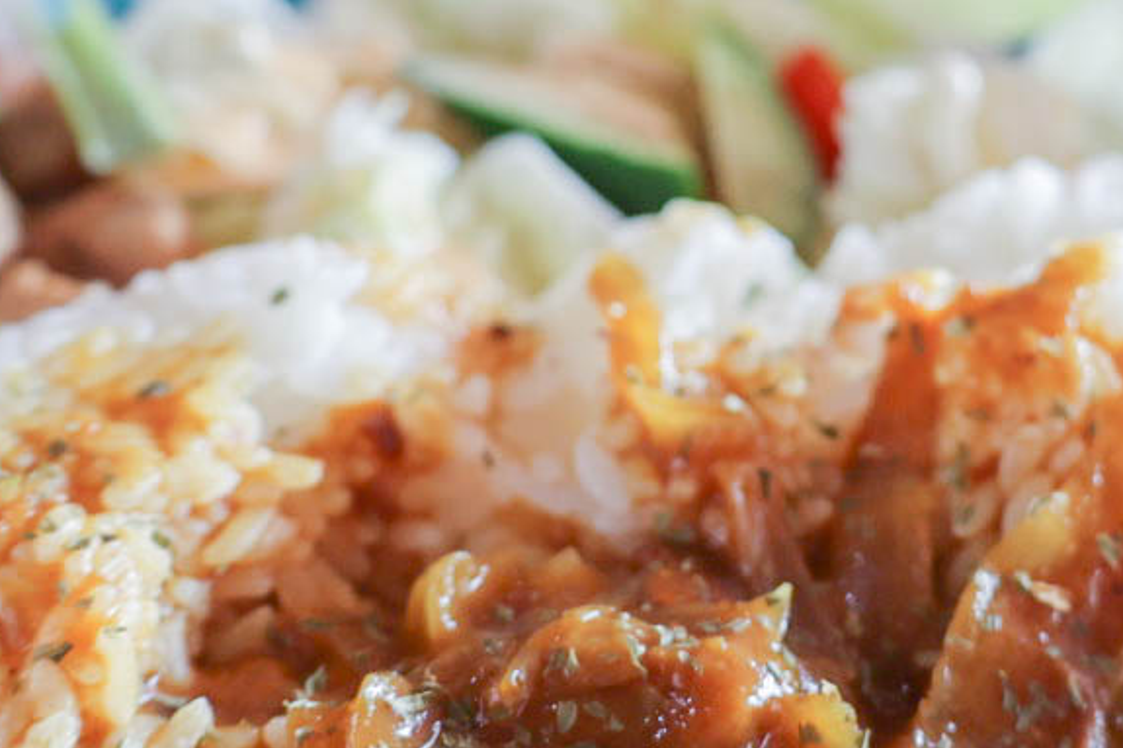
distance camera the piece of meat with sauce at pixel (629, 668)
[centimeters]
22.4 centimeters
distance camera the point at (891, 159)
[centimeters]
31.7 centimeters
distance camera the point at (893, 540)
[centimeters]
25.0 centimeters
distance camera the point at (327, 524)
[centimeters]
25.2 centimeters
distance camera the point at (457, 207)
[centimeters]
30.8 centimeters
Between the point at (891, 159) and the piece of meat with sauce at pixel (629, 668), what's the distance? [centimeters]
10.7 centimeters
